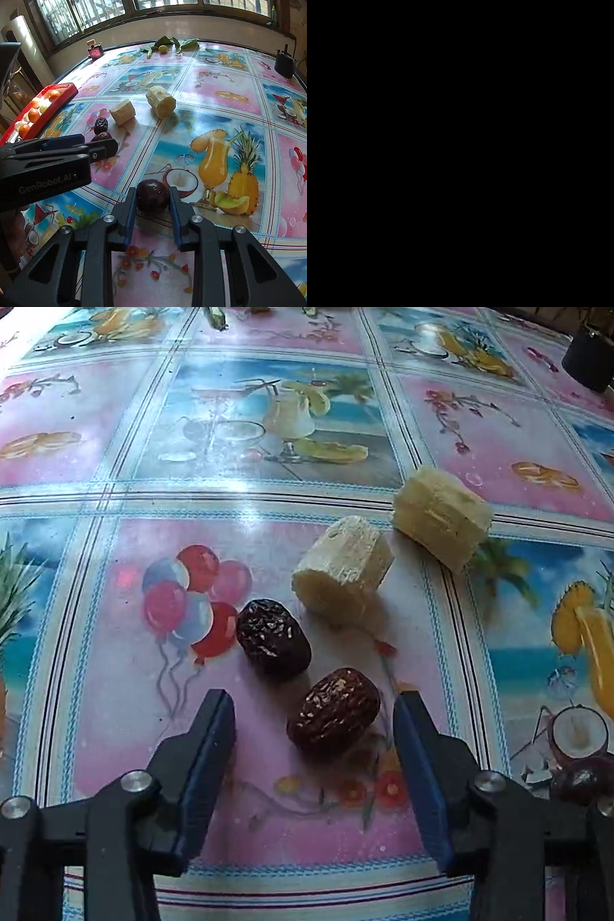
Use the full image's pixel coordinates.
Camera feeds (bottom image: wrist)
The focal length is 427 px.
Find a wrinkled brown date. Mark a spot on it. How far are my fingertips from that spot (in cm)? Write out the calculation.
Where the fingertips would meet: at (313, 700), depth ≈ 13.1 cm
Wrinkled brown date: at (333, 722), depth ≈ 11.7 cm
Forward = object depth − fingertip depth = 11.7 − 13.1 = -1.4 cm
Right of the fingertips ≈ 0.6 cm
Down from the fingertips ≈ 0.3 cm
Distance = √(forward² + right² + down²) = √((-1.4)² + 0.6² + 0.3²) = 1.6 cm
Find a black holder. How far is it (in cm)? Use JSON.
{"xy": [593, 354], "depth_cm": 31.4}
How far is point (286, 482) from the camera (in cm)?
18.7
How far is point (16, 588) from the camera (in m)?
0.140
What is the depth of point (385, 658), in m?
0.147
